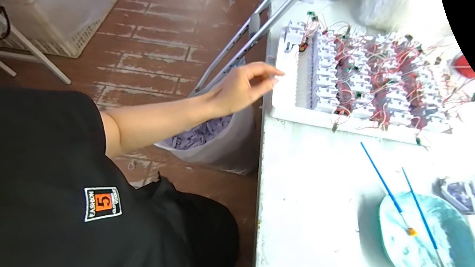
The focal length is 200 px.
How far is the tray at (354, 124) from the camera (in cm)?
42.1
